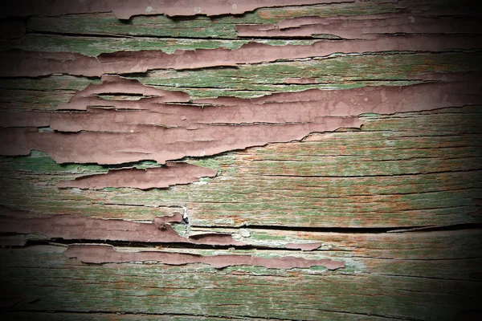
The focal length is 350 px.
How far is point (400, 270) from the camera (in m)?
0.133
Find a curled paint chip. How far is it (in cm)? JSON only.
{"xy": [189, 258], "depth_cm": 13.6}
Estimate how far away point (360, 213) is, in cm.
13.3
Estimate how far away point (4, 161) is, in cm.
13.3
